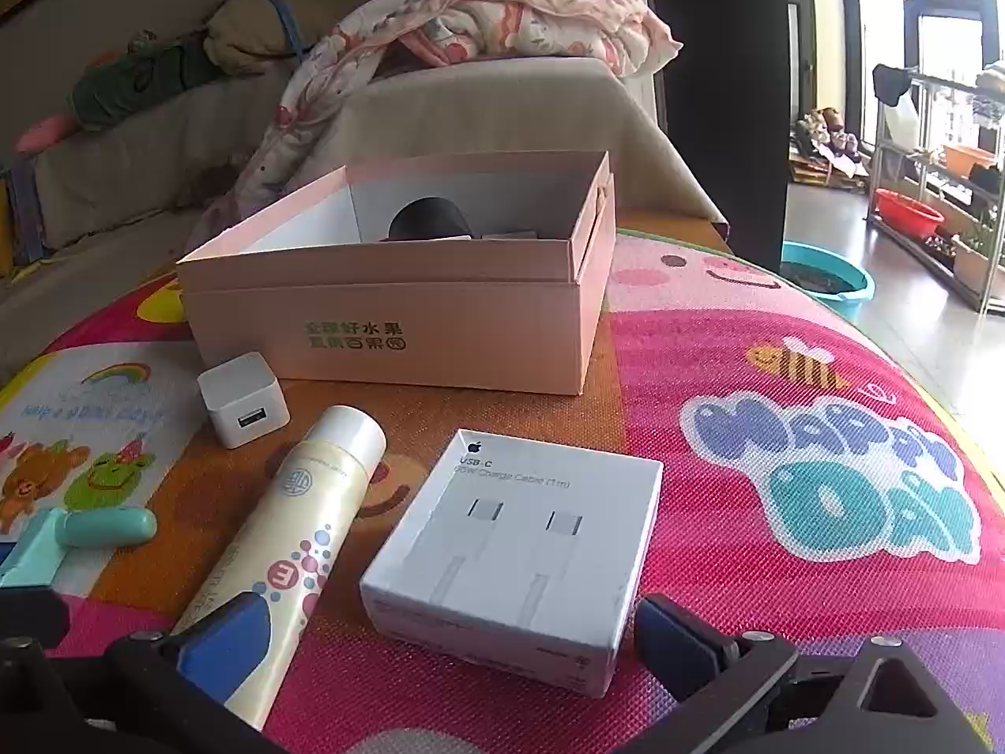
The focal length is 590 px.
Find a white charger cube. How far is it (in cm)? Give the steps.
Pixel: (242, 411)
Edges: (208, 415), (278, 384)
Span in the image = sqrt((278 - 208)^2 + (415 - 384)^2) = 77 px
Actual span: about 3.3 cm
Depth = focal length * actual span / span in the image = 590 * 3.3 / 77 = 25.3 cm
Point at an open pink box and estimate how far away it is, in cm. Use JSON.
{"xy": [411, 316], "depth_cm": 24.0}
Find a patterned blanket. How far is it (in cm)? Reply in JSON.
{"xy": [482, 16], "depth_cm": 42.7}
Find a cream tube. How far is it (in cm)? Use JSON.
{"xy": [284, 561], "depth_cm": 16.7}
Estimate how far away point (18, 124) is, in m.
1.192
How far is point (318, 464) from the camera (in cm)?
19.3
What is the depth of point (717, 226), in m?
0.447
